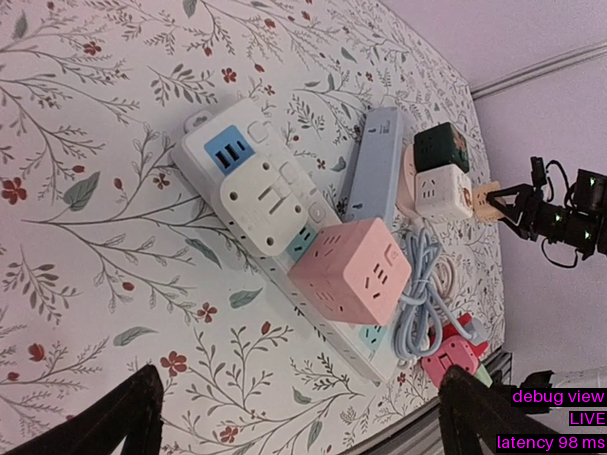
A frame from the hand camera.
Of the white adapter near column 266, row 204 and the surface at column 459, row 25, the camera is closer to the white adapter near column 266, row 204.
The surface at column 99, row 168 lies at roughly 7.6 inches from the camera.
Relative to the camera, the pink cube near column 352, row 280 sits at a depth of 8.1 inches.
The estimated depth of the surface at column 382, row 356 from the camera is 11.8 inches.
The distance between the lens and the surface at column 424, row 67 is 22.7 inches.
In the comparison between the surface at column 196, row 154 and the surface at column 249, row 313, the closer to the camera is the surface at column 196, row 154.
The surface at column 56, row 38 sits 6.9 inches from the camera.
